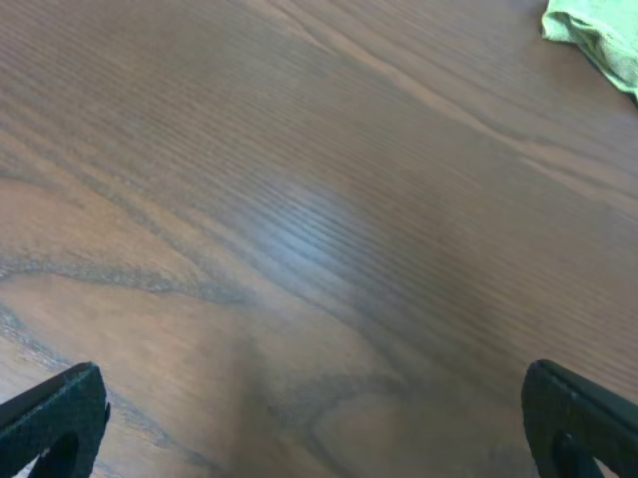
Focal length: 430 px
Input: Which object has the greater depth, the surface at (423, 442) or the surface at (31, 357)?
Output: Comparing the surface at (31, 357) and the surface at (423, 442), the more distant object is the surface at (423, 442).
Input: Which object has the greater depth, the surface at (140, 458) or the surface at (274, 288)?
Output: Comparing the surface at (274, 288) and the surface at (140, 458), the more distant object is the surface at (274, 288).
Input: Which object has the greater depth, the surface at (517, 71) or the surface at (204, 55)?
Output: Comparing the surface at (204, 55) and the surface at (517, 71), the more distant object is the surface at (517, 71).
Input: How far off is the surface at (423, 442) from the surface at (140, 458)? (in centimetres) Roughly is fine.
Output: The surface at (140, 458) and the surface at (423, 442) are 11 centimetres apart.
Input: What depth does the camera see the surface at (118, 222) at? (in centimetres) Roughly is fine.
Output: Measured from the camera, the surface at (118, 222) is 19 centimetres away.
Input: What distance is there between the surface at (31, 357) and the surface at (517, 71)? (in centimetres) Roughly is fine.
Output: The 3D distance between the surface at (31, 357) and the surface at (517, 71) comes to 37 centimetres.
